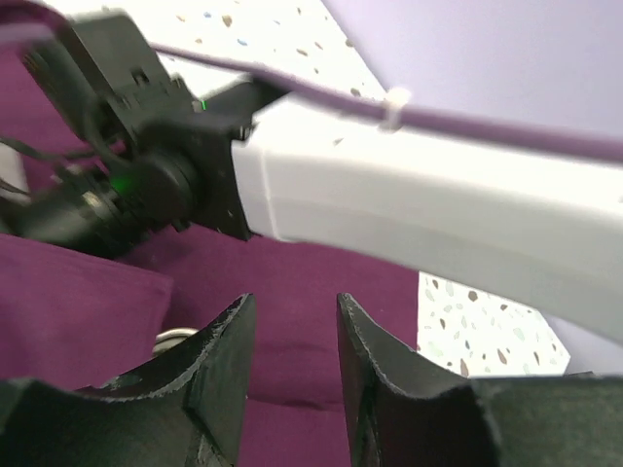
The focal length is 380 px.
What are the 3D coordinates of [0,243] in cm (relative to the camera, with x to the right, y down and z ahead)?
(-16.1, 0.4, 19.1)

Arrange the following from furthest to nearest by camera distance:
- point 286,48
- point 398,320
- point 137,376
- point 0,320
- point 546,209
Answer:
point 286,48 > point 398,320 > point 0,320 > point 546,209 > point 137,376

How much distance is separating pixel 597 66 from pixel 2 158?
570 mm

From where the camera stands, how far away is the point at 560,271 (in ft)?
0.41

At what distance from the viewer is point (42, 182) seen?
0.914 feet

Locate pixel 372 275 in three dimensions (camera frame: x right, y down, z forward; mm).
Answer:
(59, 43, 415)

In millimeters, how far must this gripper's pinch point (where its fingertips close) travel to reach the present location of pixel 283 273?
215

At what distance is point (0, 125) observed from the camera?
292 millimetres

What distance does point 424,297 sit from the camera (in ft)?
1.45

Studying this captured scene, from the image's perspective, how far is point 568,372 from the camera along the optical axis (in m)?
0.55

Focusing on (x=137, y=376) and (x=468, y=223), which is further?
(x=468, y=223)

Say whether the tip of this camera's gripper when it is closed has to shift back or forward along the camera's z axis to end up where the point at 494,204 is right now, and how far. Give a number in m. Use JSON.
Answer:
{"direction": "back", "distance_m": 0.025}

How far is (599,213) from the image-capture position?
0.357ft

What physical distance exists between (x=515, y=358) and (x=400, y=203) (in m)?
0.43

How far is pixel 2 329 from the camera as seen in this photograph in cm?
19.1

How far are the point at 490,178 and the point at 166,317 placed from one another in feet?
0.84

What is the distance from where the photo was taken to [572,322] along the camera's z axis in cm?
13.1

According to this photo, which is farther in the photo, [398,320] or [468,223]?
[398,320]

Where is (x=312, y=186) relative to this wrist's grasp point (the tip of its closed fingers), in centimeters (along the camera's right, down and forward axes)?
(0.6, -4.5, 0.8)

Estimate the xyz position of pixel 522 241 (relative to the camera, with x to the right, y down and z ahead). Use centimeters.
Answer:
(6.8, 0.2, 12.5)

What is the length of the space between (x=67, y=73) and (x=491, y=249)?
0.761ft

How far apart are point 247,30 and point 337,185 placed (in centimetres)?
43.3

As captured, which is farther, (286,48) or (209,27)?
(286,48)

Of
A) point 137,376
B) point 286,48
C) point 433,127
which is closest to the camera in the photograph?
point 137,376

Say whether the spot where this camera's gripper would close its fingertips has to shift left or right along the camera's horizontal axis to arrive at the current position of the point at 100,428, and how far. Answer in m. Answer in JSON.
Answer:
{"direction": "left", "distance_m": 0.017}

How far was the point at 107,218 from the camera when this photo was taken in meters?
0.22

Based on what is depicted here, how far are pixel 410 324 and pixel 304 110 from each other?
0.30 meters
